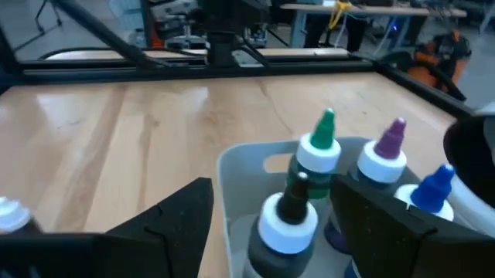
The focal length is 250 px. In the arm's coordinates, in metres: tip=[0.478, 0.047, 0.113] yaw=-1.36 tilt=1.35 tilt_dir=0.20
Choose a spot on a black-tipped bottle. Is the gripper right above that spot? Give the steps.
Black-tipped bottle: pixel (279, 248)
Where the gripper would land: (269, 214)
Offset right in the picture ≈ 0.005 m
Offset up in the picture ≈ -0.010 m
Picture right, in the arm's axes = (cos(yaw), sin(yaw)) = (cos(-1.36), sin(-1.36)) = (0.209, -0.978)
Picture up, in the arm's axes = (-sin(yaw), cos(yaw)) = (0.978, 0.209)
Move = offset right · picture right + offset up · picture up = 0.005 · (0.209, -0.978) + (-0.010) · (0.978, 0.209) = (-0.009, -0.007) m
New position = tip + move = (0.478, 0.047) + (-0.009, -0.007) = (0.469, 0.040) m
Length of the move = √((-0.009)² + (-0.007)²) = 0.011 m
Lined up (within 0.02 m)? 0.011 < 0.02, so yes
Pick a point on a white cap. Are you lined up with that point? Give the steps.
White cap: pixel (14, 213)
Where the gripper would land: (269, 214)
Offset right in the picture ≈ -0.179 m
Offset up in the picture ≈ 0.041 m
Picture right, in the arm's axes = (cos(yaw), sin(yaw)) = (cos(-1.36), sin(-1.36)) = (0.209, -0.978)
Picture up, in the arm's axes = (-sin(yaw), cos(yaw)) = (0.978, 0.209)
Move = offset right · picture right + offset up · picture up = -0.179 · (0.209, -0.978) + 0.041 · (0.978, 0.209) = (0.003, 0.184) m
New position = tip + move = (0.478, 0.047) + (0.003, 0.184) = (0.481, 0.231) m
Length of the move = √(0.003² + 0.184²) = 0.184 m
Lined up (within 0.02 m)? 0.184 ≥ 0.02, so no
